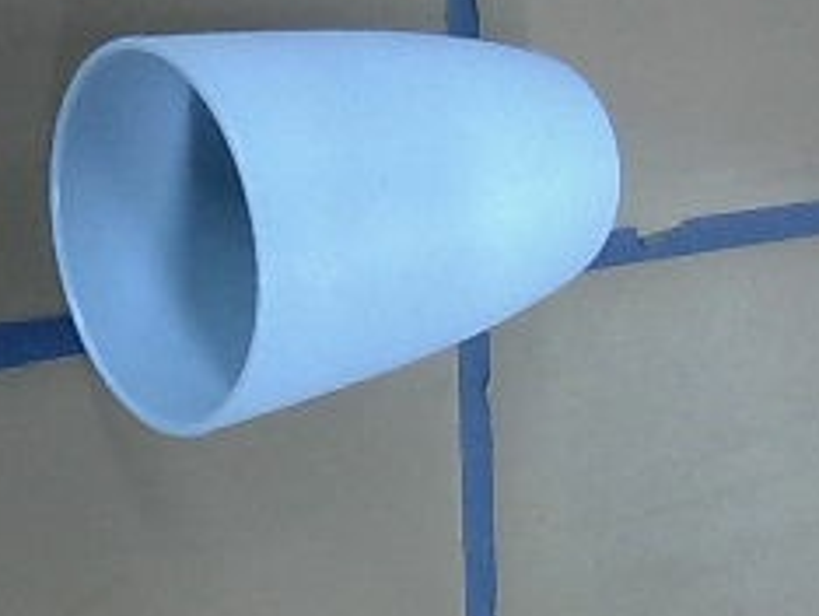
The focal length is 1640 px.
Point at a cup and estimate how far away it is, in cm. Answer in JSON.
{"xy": [295, 218], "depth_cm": 29.5}
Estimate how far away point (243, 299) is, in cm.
35.3
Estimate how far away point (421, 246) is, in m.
0.316
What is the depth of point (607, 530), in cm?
44.5
